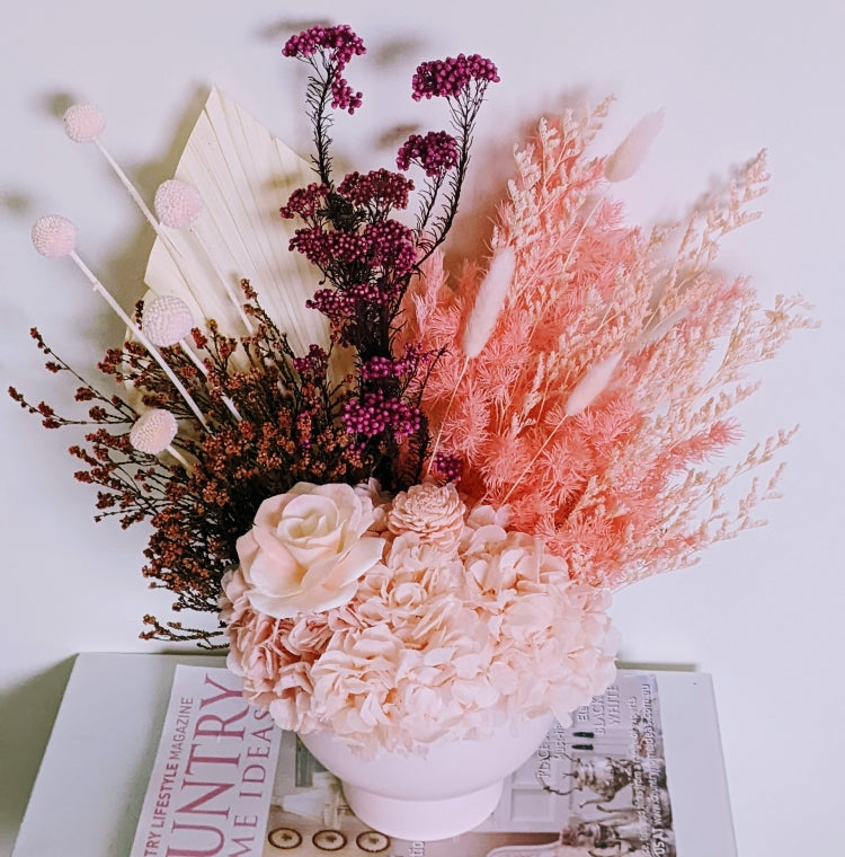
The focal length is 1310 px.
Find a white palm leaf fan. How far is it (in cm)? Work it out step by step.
Pixel: (239, 229)
Endpoints: (216, 89), (246, 330)
Size in pixels = √((246 − 216)² + (330 − 89)²) = 243 px
Actual size ≈ 13.6 cm
Depth = focal length × actual size ÷ size in pixels = 1310 × 13.6 ÷ 243 = 73.3 cm
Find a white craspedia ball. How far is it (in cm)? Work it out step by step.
Pixel: (167, 320)
Endpoints: (149, 337), (184, 302)
Size in pixels = √((184 − 149)² + (337 − 302)²) = 49 px
Actual size ≈ 2.5 cm
Depth = focal length × actual size ÷ size in pixels = 1310 × 2.5 ÷ 49 = 66.8 cm
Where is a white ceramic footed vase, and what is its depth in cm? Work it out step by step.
Pixel: (430, 780)
Endpoints: (345, 792), (539, 744)
Size in pixels = √((539 − 345)² + (792 − 744)²) = 200 px
Actual size ≈ 11.2 cm
Depth = focal length × actual size ÷ size in pixels = 1310 × 11.2 ÷ 200 = 73.4 cm
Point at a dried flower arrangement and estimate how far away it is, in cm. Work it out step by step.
Pixel: (433, 426)
Endpoints: (145, 573), (765, 178)
Size in pixels = √((765 − 145)² + (573 − 178)²) = 735 px
Actual size ≈ 38.7 cm
Depth = focal length × actual size ÷ size in pixels = 1310 × 38.7 ÷ 735 = 69.0 cm
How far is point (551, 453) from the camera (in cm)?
69.0
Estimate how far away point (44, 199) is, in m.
0.752
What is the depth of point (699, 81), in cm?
70.0
